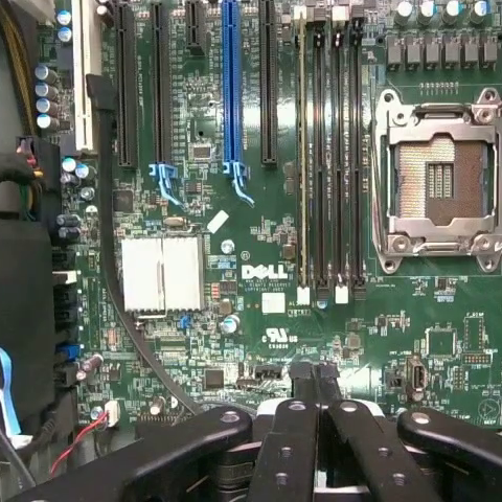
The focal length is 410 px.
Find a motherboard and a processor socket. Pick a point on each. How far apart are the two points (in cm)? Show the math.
Motherboard: pixel (329, 199), depth ≈ 23.4 cm
Processor socket: pixel (438, 180), depth ≈ 23.2 cm
Offset across the image ≈ 6.2 cm
Depth offset = 23.4 − 23.2 = 0.2 cm
Straight-line distance = √(offset across the image² + depth offset²) = √(6.2² + 0.2²) = 6.2 cm
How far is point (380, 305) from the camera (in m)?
0.238
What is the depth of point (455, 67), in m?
0.229
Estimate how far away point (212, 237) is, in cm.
24.0
